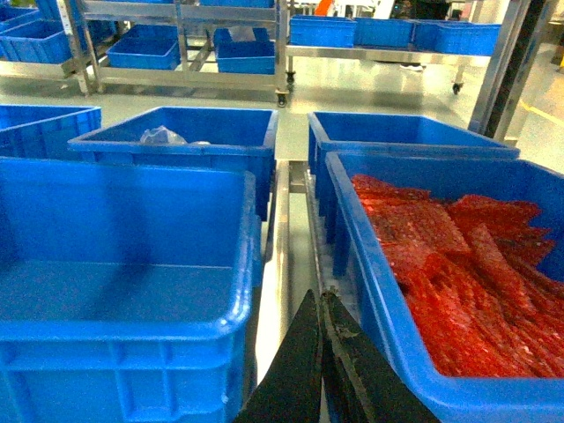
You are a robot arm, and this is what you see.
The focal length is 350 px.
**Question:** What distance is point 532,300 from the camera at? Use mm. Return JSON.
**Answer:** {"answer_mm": 404}

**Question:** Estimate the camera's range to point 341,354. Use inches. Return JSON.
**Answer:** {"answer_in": 3.0}

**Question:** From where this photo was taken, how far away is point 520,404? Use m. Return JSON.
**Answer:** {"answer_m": 0.167}

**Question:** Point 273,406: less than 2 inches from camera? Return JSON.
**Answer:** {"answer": false}

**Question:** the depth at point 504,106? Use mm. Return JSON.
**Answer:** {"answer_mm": 820}

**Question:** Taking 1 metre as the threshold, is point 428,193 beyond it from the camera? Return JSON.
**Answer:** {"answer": false}

